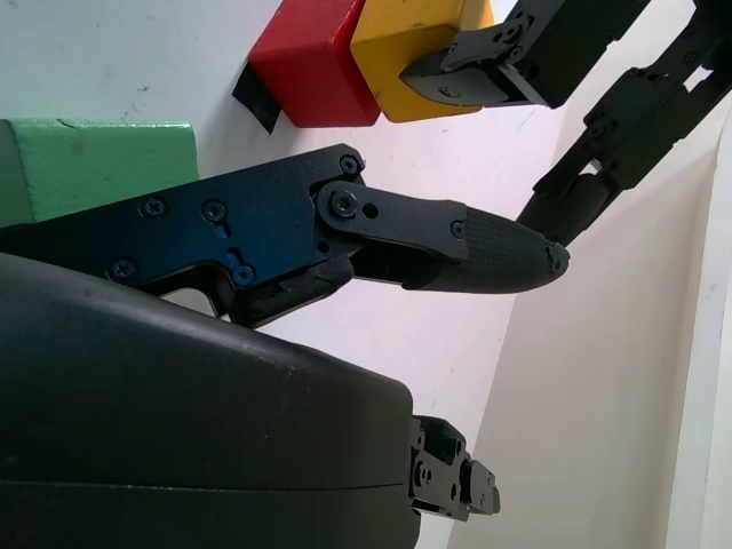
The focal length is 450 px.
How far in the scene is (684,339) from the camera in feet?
2.553

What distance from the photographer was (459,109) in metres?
0.198

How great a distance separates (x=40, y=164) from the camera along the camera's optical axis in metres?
0.104

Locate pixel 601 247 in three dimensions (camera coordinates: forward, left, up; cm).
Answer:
(90.3, -45.4, 5.7)

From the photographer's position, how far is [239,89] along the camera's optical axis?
0.206 metres

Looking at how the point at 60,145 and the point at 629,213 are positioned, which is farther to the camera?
the point at 629,213

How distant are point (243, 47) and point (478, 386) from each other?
520 millimetres

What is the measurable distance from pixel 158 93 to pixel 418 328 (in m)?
0.299

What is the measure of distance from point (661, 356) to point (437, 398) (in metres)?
0.535

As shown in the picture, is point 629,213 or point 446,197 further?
point 629,213

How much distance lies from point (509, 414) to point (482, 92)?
790 mm

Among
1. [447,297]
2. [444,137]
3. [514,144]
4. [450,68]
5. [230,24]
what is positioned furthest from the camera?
[514,144]

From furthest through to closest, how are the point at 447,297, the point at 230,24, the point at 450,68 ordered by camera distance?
the point at 447,297 > the point at 230,24 > the point at 450,68

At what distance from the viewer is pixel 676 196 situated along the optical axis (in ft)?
2.929

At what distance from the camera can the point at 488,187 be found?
0.507 meters

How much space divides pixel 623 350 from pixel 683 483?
0.270 metres

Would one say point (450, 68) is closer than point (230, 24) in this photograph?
Yes

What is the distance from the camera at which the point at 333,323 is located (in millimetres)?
301

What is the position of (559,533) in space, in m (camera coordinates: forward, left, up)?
(0.755, -0.312, -0.437)

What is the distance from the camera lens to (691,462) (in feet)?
1.951

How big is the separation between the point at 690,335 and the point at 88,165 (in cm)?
83.5

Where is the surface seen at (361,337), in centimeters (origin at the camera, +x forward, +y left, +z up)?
(33.6, 1.0, -4.6)

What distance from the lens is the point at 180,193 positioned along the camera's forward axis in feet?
0.246
